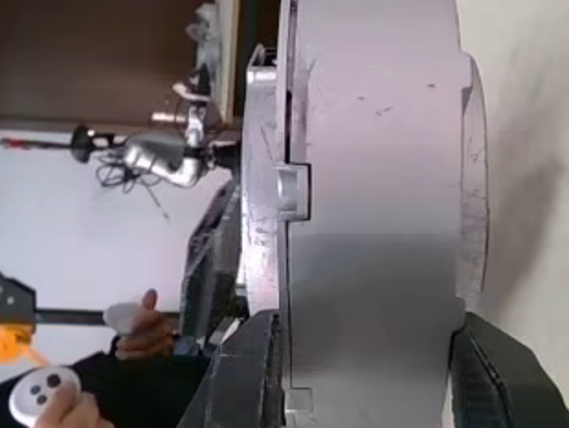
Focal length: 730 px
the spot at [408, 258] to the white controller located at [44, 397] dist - 545 mm
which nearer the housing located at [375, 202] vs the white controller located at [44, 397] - the housing
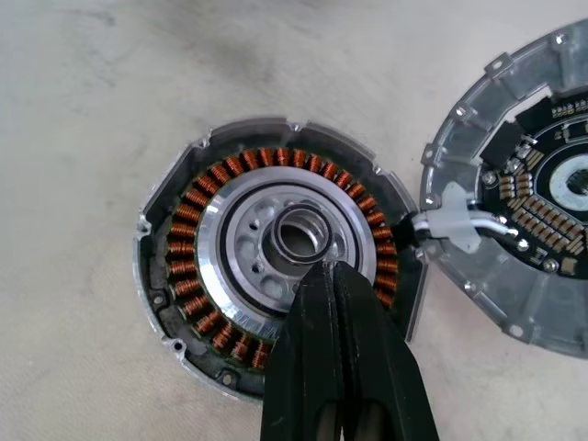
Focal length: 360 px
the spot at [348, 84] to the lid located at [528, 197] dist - 104 mm
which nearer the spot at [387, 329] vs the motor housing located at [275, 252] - the spot at [387, 329]
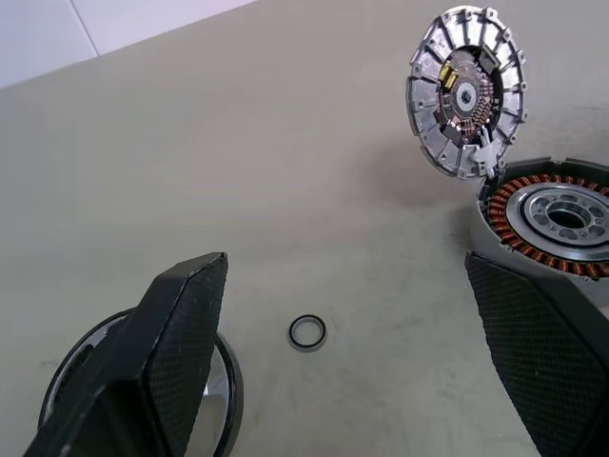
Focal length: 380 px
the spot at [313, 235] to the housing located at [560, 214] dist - 131 mm
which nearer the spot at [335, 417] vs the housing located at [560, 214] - the spot at [335, 417]
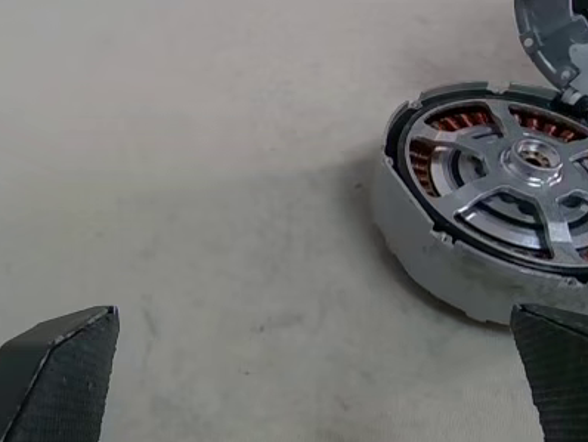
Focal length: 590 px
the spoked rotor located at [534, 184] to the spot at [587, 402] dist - 88 mm
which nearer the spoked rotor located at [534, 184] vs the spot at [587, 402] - the spot at [587, 402]
